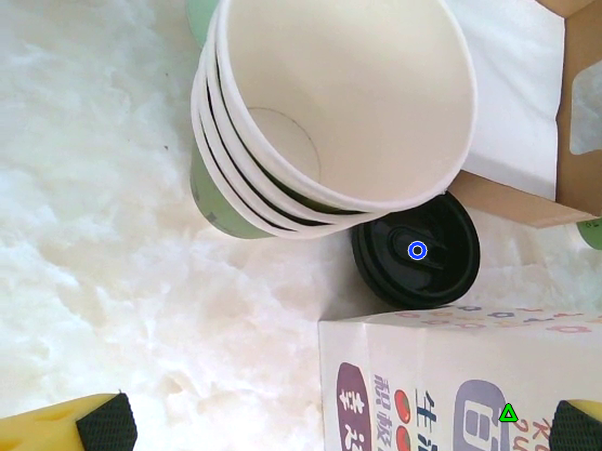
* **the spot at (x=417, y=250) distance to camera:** 0.295 meters
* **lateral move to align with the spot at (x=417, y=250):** right by 0.052 meters
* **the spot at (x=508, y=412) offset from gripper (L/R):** right by 0.056 meters
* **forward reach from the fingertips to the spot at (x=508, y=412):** 0.037 meters
